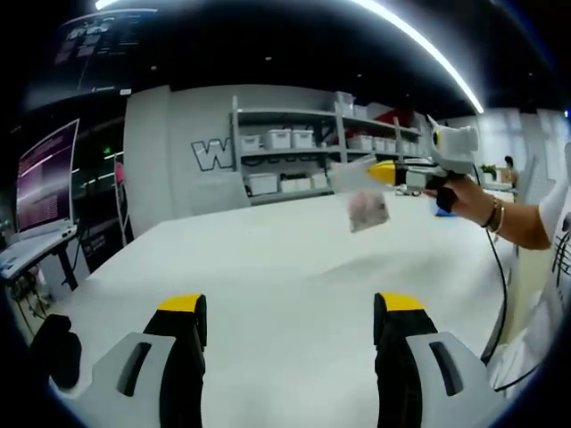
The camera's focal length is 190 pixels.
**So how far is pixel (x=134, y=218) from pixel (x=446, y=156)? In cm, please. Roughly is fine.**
333cm.

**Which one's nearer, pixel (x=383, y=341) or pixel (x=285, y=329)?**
Pixel (x=383, y=341).

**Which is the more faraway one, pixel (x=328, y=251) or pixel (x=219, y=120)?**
Pixel (x=219, y=120).

